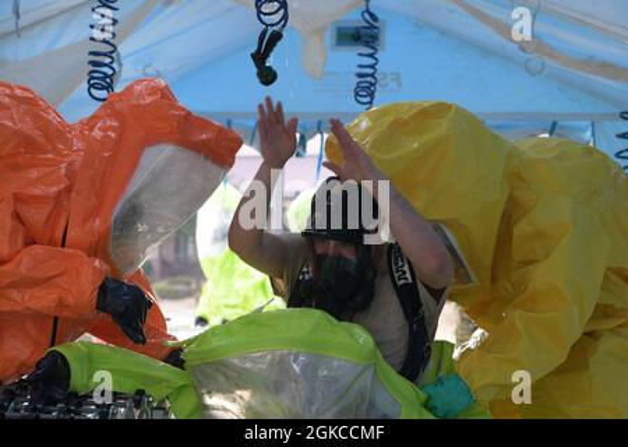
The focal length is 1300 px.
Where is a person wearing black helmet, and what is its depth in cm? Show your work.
Location: (349, 249)
Edge pixels: (260, 106), (430, 344)
Apparent span = √((430 − 260)² + (344 − 106)²) = 292 px
Physical span ≈ 94.3 cm
Distance from the camera = focal length × physical span / apparent span = 1300 × 94.3 / 292 = 419.8 cm
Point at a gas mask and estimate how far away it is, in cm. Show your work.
Location: (341, 284)
Edge pixels: (311, 302), (371, 266)
Apparent span = √((371 − 311)² + (302 − 266)²) = 70 px
Physical span ≈ 22.5 cm
Distance from the camera = focal length × physical span / apparent span = 1300 × 22.5 / 70 = 417.9 cm
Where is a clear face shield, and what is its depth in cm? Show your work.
Location: (159, 201)
Edge pixels: (113, 261), (197, 152)
Apparent span = √((197 − 113)² + (261 − 152)²) = 138 px
Physical span ≈ 44.4 cm
Distance from the camera = focal length × physical span / apparent span = 1300 × 44.4 / 138 = 418.3 cm
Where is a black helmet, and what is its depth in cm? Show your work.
Location: (342, 213)
Edge pixels: (310, 214), (377, 210)
Apparent span = √((377 − 310)² + (214 − 210)²) = 67 px
Physical span ≈ 21.6 cm
Distance from the camera = focal length × physical span / apparent span = 1300 × 21.6 / 67 = 419.1 cm
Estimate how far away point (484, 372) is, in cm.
420.6
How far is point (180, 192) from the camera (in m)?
4.241
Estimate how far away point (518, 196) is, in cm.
450.4
